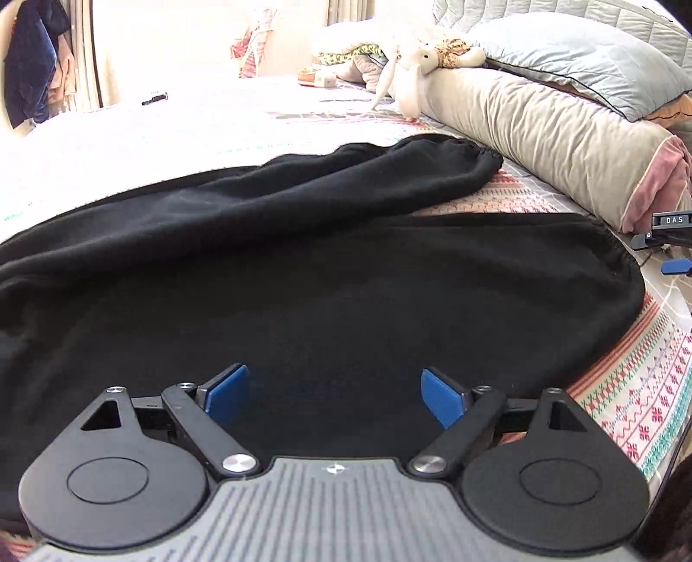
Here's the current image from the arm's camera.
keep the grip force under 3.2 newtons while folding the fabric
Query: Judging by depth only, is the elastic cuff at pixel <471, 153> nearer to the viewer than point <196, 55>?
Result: Yes
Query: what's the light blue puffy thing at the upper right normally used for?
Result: resting your head on
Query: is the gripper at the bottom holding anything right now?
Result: no, nothing between its fingers
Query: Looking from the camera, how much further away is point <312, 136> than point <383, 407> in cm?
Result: 35.1 cm
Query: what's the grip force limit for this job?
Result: 3.2 newtons
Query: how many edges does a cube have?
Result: twelve
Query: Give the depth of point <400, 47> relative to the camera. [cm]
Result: 64.2 cm
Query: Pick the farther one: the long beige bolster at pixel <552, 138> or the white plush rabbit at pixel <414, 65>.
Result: The white plush rabbit
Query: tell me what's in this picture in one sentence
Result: a black garment is spread out on a bed with a patterned cover, with pillows and a plush toy behind it and an open gripper in front.
